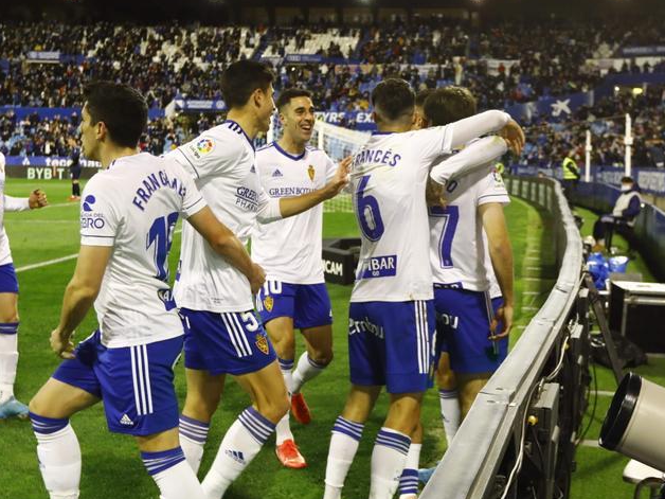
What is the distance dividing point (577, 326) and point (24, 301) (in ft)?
26.5

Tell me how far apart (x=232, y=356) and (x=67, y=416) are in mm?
757

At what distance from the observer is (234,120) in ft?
14.8

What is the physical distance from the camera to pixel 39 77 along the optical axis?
5897 cm

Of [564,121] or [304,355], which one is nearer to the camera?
[304,355]

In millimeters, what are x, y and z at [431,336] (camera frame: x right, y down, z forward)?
(476, 415, 4310)

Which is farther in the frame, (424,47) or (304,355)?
(424,47)

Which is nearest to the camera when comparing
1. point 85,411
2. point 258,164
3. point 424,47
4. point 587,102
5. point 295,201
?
point 295,201

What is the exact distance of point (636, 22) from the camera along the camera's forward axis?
5201 centimetres

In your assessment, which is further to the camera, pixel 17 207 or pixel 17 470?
pixel 17 207

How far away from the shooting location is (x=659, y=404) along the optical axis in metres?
2.28

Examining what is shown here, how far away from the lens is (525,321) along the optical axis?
31.3 ft

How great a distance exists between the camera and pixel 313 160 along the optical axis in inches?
228

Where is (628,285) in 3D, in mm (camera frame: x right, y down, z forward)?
(2662, 329, 7911)

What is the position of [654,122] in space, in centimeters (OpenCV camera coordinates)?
(1353, -533, 3654)

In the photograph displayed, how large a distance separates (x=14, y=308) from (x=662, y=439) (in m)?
5.30

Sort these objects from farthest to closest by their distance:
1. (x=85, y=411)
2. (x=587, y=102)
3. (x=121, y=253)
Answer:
(x=587, y=102) → (x=85, y=411) → (x=121, y=253)

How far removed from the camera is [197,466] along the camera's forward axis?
4437 millimetres

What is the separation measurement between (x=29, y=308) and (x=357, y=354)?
294 inches

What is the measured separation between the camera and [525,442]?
3136 millimetres

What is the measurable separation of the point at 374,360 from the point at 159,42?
60308 mm

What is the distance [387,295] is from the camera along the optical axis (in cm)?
423

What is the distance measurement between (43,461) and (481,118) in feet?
7.86
